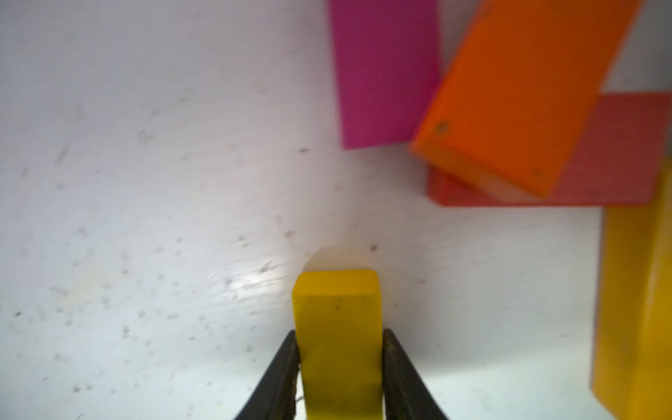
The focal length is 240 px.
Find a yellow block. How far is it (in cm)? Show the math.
Pixel: (334, 298)
Endpoints: (298, 347), (382, 344)
Size in the image = √((382 - 298)² + (347 - 344)²) = 84 px
True size ≈ 2.9 cm
Depth = focal length × true size / size in the image = 240 × 2.9 / 84 = 8.3 cm
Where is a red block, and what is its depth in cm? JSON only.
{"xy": [612, 167], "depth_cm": 6.4}
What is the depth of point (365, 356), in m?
0.08
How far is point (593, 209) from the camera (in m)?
0.08
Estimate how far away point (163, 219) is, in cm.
8.8
